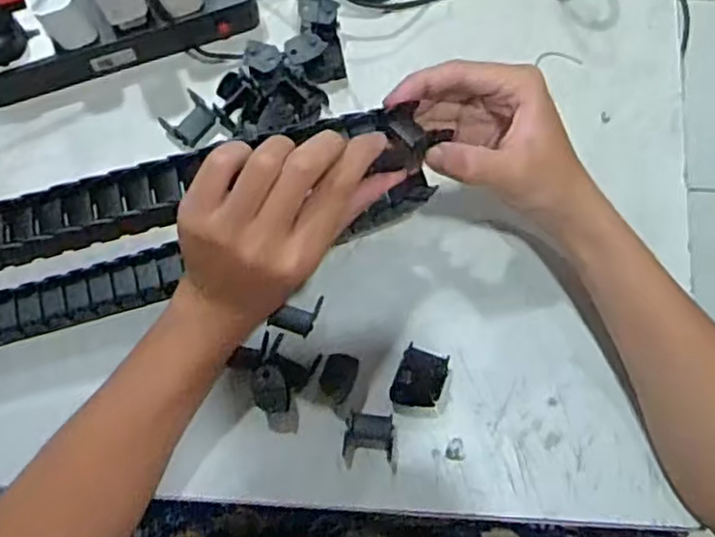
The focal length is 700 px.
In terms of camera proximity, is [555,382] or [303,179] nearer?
[303,179]

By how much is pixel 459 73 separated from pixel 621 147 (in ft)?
0.593

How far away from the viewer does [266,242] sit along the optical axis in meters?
0.332

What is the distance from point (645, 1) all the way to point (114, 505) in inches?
20.00

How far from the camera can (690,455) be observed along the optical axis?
42.2 cm

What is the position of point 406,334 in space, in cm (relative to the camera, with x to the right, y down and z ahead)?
(3.3, 4.4, 46.4)

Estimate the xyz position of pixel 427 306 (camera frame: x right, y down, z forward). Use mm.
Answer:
(47, 25, 467)

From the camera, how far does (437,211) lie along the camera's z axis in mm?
485

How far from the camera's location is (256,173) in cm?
32.1

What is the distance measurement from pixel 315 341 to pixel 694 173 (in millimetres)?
1258

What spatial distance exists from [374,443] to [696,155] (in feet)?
4.212

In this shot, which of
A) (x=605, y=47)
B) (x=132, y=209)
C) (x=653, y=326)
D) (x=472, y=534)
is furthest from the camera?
(x=472, y=534)

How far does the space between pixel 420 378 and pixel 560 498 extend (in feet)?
0.381

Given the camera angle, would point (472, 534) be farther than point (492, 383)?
Yes

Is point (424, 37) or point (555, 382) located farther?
point (424, 37)

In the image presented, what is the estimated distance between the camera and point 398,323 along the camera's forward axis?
18.33 inches

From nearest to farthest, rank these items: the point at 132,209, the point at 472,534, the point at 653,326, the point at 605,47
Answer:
the point at 132,209, the point at 653,326, the point at 605,47, the point at 472,534

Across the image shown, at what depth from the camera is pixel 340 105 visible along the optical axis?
50.0 centimetres

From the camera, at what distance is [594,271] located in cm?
41.5

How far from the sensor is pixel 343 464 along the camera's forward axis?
44.5 centimetres

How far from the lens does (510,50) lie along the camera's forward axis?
520mm

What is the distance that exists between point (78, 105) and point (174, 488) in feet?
0.901

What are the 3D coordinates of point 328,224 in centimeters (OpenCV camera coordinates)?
(-1.4, -2.1, 34.2)
